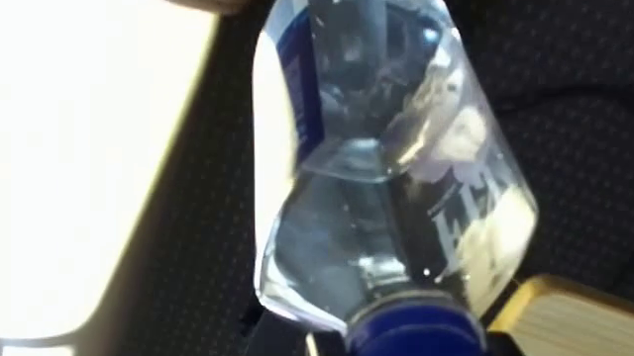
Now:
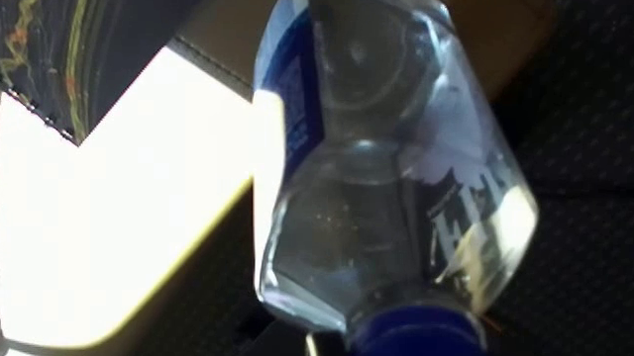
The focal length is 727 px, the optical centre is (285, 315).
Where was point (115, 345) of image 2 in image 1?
[105, 321]
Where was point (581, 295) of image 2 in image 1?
[558, 205]
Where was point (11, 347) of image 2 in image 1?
[5, 345]
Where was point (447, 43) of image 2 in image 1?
moved
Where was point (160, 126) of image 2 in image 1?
[75, 88]
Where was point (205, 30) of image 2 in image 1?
out of view
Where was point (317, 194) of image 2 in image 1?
moved
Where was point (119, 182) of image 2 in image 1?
[54, 152]
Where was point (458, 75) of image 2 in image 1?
moved
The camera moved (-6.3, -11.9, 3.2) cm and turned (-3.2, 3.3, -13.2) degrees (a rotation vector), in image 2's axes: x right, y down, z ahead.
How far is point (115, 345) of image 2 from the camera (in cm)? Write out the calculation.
Match in image 1: (105, 321)
Lens distortion: small
With the camera's turn undone = (105, 321) rotated by (3.2, -3.3, 13.2) degrees = (68, 234)
Shift in y = 234 - 345 = -111 px
Pixels from centre = 234 - 315 = -81 px
Depth = (focal length · move down - pixels from centre · move ahead) / shift = (727 · (-11.9) - (-81) · 3.2) / (-111) = (-8651.3 - (-259.2)) / (-111) = -8392.1 / (-111) = 75.6 cm
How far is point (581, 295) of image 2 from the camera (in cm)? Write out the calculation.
Match in image 1: (558, 205)
Lens distortion: small
With the camera's turn undone = (558, 205) rotated by (3.2, -3.3, 13.2) degrees = (535, 226)
Shift in y = 226 - 295 = -69 px
Pixels from centre = 226 - 315 = -89 px
Depth = (focal length · move down - pixels from centre · move ahead) / shift = (727 · (-11.9) - (-89) · 3.2) / (-69) = (-8651.3 - (-284.8)) / (-69) = -8366.5 / (-69) = 121.3 cm
